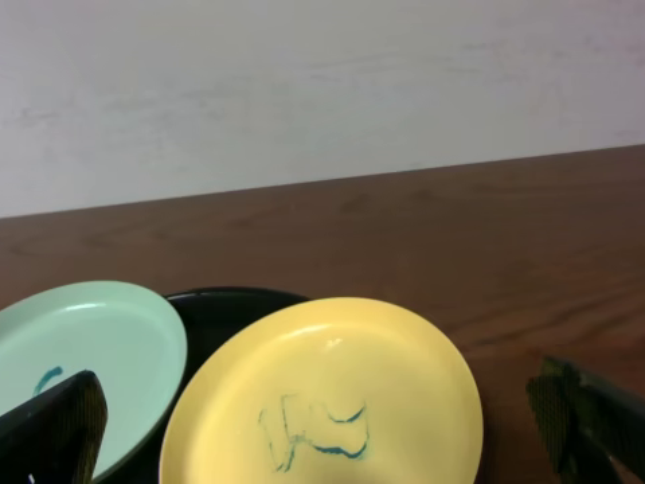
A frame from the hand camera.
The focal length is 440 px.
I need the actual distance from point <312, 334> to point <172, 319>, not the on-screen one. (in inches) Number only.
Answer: 4.3
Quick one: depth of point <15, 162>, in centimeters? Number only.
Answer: 59.9
